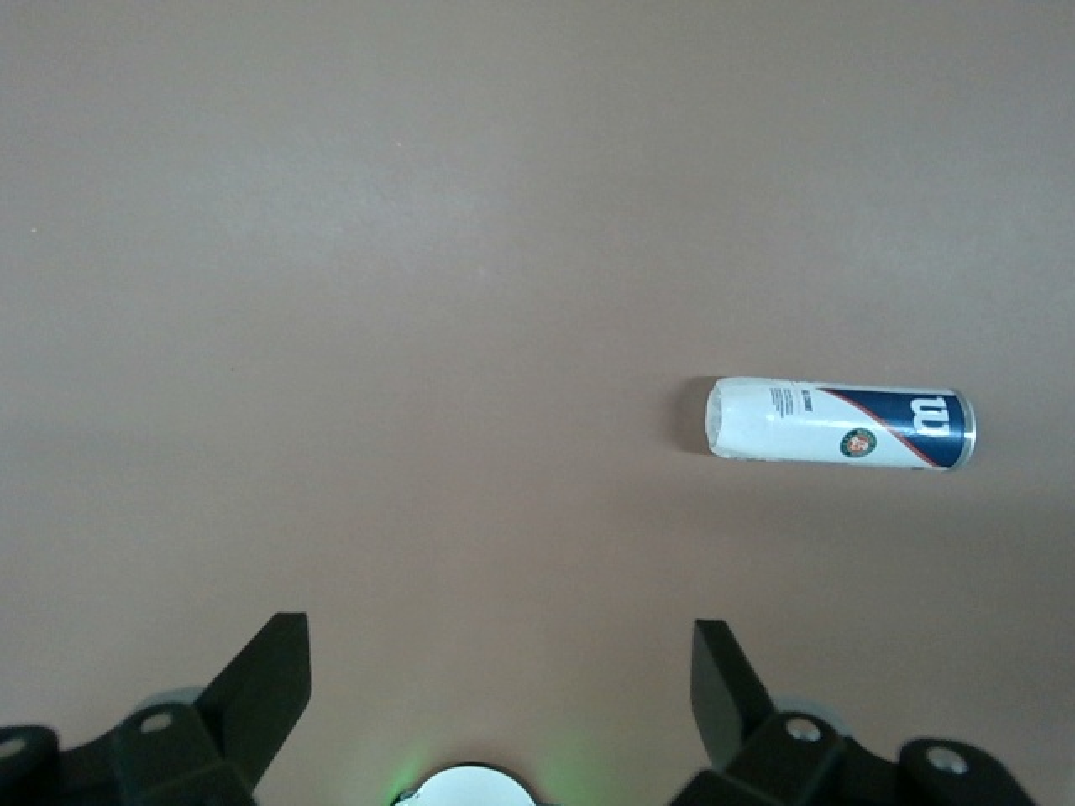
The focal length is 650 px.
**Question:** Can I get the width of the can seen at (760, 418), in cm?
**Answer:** 6.7

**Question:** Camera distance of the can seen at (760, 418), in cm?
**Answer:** 55.6

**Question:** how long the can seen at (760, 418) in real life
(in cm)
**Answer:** 22.3

